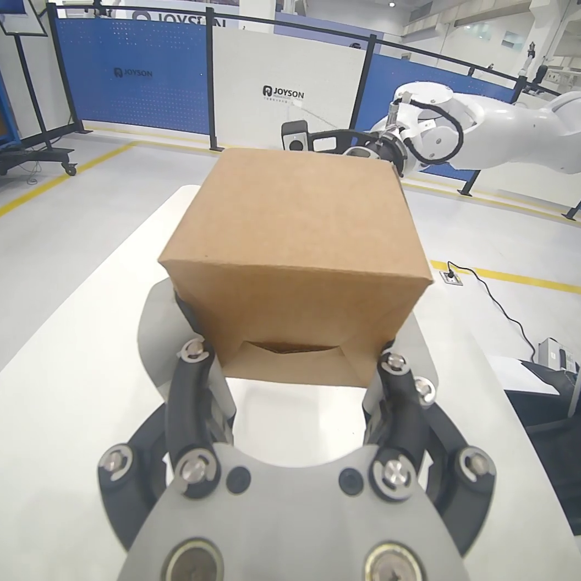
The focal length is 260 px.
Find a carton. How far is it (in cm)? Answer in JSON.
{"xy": [295, 248], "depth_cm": 8.0}
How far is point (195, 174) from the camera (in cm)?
228.8
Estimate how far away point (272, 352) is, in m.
0.106
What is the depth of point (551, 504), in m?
0.241
